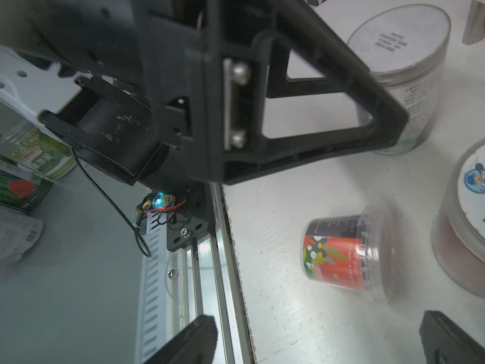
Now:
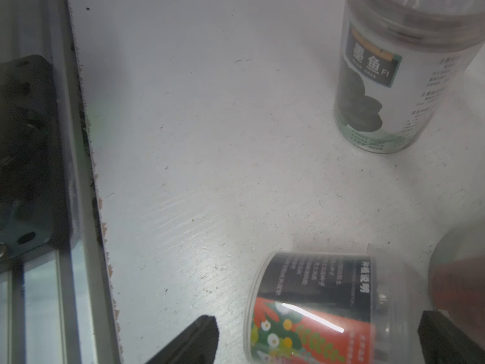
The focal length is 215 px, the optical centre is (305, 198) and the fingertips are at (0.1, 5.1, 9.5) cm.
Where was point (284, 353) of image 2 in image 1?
[319, 260]
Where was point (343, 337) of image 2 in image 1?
[345, 246]
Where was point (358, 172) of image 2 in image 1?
[379, 169]
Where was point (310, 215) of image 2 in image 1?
[342, 200]
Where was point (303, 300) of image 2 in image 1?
[327, 234]
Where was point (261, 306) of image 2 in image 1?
[307, 238]
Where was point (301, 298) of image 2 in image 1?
[326, 233]
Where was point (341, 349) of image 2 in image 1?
[345, 253]
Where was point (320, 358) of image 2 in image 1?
[336, 260]
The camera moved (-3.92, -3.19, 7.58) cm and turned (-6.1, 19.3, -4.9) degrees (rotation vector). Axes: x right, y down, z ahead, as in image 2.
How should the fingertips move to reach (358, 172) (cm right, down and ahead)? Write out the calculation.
In image 1: (379, 169)
Lens distortion: small
Without the rotation = (379, 169) rotated by (6.1, -19.3, 4.9) degrees = (308, 151)
Shift in x = 308 - 358 = -50 px
Pixels from centre = 308 - 305 = 3 px
Depth = (focal length * move right - pixels from centre * move ahead) / shift = (215 * (-3.92) - 3 * 7.58) / (-50) = (-842.8 - 22.74) / (-50) = -865.54 / (-50) = 17.3 cm
Right of the camera: about 4.3 cm
Down from the camera: about -1.9 cm
From the fingertips = (right, down, depth) - fingertips = (4.3, -1.9, 17.3) - (0.1, 5.1, 9.5) = (4.2, -7.0, 7.8) cm
Is that point where the fingertips would close? no
